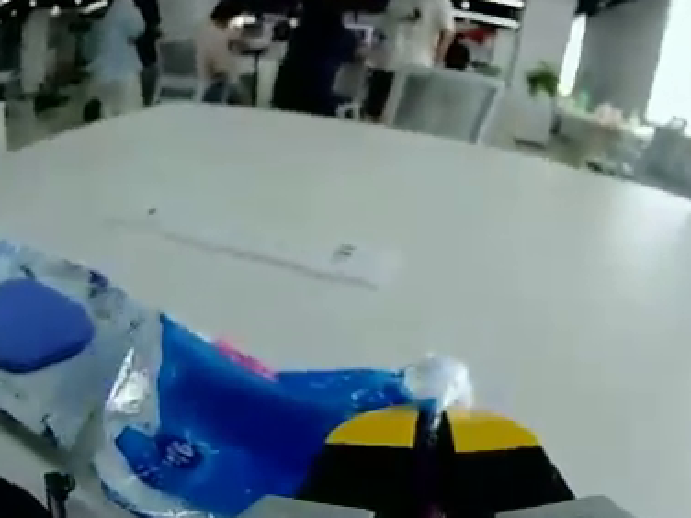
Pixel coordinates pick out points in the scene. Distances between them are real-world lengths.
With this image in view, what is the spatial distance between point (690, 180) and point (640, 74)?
8.771ft

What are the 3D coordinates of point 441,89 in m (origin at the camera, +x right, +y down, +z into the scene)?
(0.334, -0.623, 1.300)

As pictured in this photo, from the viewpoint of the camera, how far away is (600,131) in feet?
7.94

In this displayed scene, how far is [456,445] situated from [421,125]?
144.9 centimetres

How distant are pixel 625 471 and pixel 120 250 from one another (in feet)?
1.20

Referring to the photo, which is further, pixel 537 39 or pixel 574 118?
pixel 537 39

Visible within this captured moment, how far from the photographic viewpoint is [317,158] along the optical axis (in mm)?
541

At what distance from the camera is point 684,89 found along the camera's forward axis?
222.0cm

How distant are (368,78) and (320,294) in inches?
95.10

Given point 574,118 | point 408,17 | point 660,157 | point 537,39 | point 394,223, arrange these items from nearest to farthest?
point 394,223
point 660,157
point 408,17
point 574,118
point 537,39

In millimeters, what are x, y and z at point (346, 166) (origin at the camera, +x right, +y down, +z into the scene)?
(-1, -126, 523)

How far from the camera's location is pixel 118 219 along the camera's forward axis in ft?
1.08

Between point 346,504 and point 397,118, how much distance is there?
1.43 metres

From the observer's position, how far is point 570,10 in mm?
3808

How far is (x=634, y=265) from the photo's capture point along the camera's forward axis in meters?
0.33

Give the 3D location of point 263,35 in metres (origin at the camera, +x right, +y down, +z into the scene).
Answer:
(-0.799, -1.879, 2.938)

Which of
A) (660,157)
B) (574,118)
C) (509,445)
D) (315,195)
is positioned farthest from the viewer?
(574,118)

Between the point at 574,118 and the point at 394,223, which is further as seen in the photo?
the point at 574,118

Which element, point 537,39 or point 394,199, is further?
point 537,39

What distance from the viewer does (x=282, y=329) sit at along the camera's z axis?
0.23 m

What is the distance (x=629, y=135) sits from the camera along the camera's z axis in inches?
85.87

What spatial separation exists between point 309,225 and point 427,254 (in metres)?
0.11

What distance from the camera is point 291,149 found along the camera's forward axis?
0.57 m
